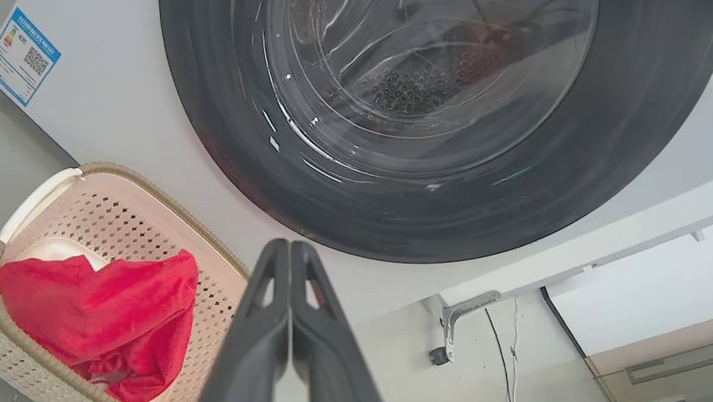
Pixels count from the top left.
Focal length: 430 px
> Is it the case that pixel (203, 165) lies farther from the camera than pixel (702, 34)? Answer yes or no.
Yes.
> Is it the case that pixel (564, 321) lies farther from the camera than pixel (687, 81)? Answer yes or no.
Yes.
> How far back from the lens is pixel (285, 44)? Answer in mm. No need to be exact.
426
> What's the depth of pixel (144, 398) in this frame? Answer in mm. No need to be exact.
389
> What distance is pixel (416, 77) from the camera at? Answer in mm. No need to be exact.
440
